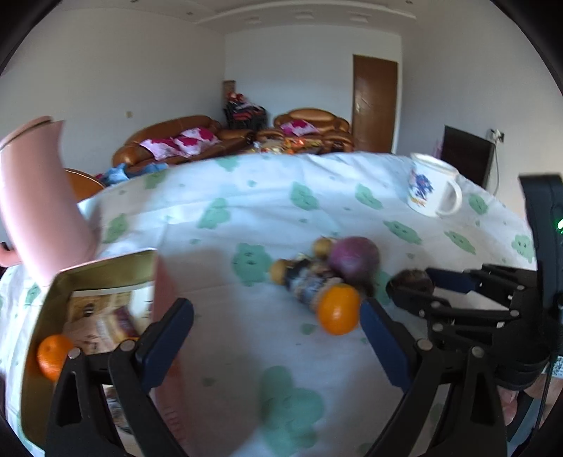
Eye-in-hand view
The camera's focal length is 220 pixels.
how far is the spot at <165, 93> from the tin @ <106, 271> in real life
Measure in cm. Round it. 340 cm
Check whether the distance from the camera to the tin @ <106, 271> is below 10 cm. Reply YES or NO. NO
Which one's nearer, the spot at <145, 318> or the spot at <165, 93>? the spot at <145, 318>
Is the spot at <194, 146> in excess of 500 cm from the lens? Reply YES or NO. NO
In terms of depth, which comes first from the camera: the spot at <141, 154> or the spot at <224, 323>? the spot at <224, 323>
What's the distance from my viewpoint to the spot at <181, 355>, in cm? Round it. 14 cm
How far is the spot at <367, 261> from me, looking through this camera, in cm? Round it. 18 cm
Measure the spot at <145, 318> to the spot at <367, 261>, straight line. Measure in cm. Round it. 21 cm
